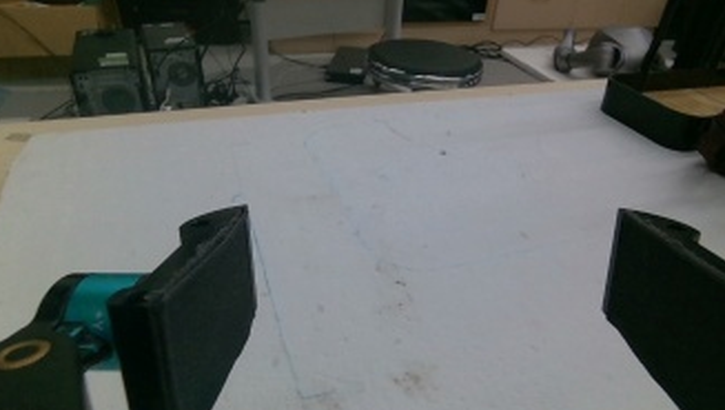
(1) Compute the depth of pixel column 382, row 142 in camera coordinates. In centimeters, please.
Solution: 36.2 cm
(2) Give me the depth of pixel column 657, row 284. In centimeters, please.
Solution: 8.2 cm
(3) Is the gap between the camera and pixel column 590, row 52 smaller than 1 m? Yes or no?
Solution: no
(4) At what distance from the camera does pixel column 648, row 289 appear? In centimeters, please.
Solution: 8.4 cm
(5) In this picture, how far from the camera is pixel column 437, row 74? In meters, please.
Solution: 1.158 m
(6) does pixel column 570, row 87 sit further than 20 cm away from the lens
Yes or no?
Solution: yes
